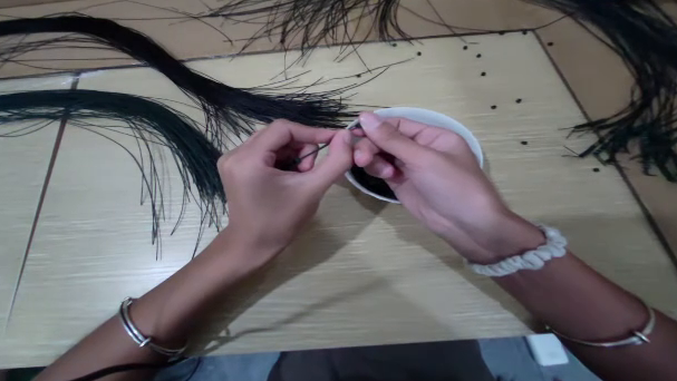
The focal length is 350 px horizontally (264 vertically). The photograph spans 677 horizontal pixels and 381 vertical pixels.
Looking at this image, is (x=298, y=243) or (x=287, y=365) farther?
(x=287, y=365)

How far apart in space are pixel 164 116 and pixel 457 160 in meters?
0.300

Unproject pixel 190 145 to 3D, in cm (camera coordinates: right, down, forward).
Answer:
(-14.9, -6.0, 33.3)

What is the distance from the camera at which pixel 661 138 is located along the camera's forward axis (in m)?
0.340

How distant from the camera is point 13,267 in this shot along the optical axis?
301mm

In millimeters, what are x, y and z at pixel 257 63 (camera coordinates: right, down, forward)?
(-94, -195, 375)

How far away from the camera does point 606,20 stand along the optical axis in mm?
403

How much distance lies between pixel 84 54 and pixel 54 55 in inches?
1.55

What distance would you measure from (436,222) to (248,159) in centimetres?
13.0

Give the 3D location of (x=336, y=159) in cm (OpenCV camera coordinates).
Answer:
(-0.2, -2.7, 21.6)

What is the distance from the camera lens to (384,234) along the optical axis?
0.317 meters

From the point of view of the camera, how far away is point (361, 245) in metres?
0.313

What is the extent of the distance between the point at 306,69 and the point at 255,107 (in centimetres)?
8.8

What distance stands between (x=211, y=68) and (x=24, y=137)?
226 mm

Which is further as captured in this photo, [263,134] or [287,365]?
[287,365]

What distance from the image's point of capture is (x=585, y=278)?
23.6cm

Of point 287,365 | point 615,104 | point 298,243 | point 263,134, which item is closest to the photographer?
point 263,134

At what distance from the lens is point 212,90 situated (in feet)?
1.189

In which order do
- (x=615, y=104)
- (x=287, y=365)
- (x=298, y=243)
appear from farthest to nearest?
(x=287, y=365) > (x=615, y=104) > (x=298, y=243)

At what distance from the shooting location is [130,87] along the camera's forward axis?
1.194 feet

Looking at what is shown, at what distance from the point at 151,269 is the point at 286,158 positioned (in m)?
0.187

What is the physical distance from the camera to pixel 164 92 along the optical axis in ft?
1.177
